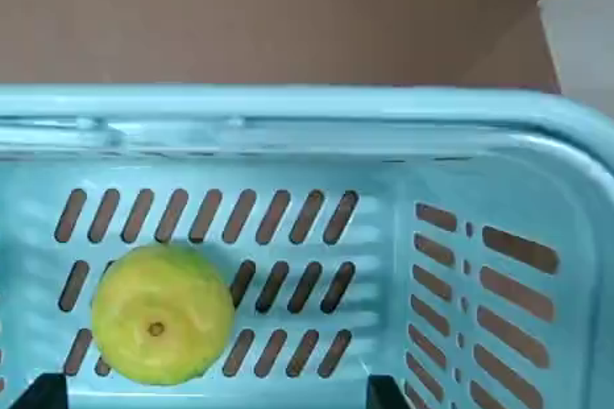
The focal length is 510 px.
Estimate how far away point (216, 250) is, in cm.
33.6
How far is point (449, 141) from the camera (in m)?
0.150
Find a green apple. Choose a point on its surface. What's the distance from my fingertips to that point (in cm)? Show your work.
Where the fingertips would meet: at (220, 383), depth ≈ 15.6 cm
Green apple: at (162, 313), depth ≈ 27.5 cm
Ahead = object depth - fingertip depth = 27.5 - 15.6 = 11.9 cm
Right of the fingertips ≈ -3.7 cm
Down from the fingertips ≈ 0.1 cm
Total distance = sqrt(ahead^2 + right^2 + down^2) = sqrt(11.9^2 + (-3.7)^2 + 0.1^2) = 12.5 cm
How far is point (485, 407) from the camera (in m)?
0.238
